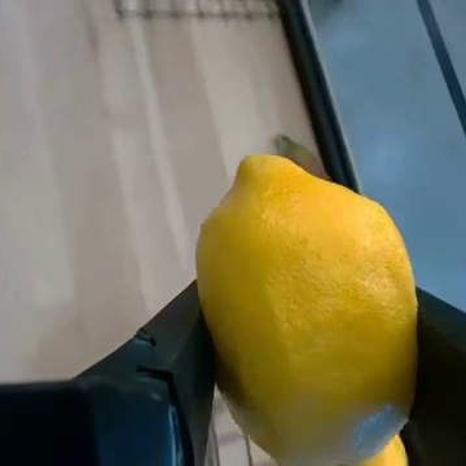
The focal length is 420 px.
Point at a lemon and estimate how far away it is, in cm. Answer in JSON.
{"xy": [311, 304], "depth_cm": 7.7}
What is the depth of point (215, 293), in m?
0.08
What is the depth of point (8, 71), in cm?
33.8
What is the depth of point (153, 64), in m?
0.38
